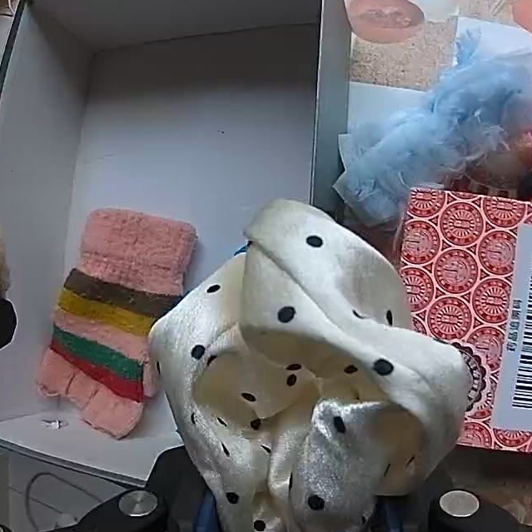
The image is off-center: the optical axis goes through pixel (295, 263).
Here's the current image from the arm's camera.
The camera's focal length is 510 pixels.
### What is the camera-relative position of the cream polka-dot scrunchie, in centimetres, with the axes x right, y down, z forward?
(0.1, 2.1, 8.5)

